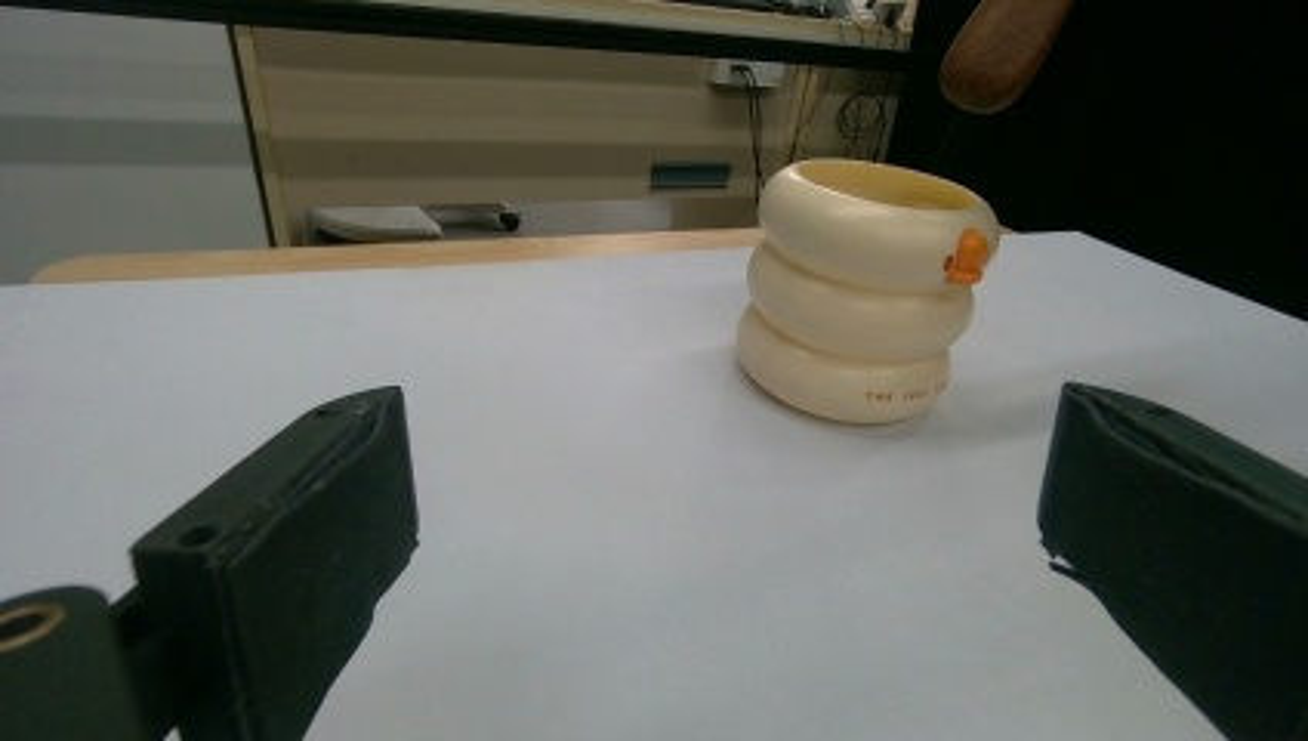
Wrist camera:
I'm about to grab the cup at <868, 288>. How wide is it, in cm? Maybe 9.6 cm.
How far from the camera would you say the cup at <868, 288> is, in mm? The camera is 270 mm from the cup at <868, 288>.
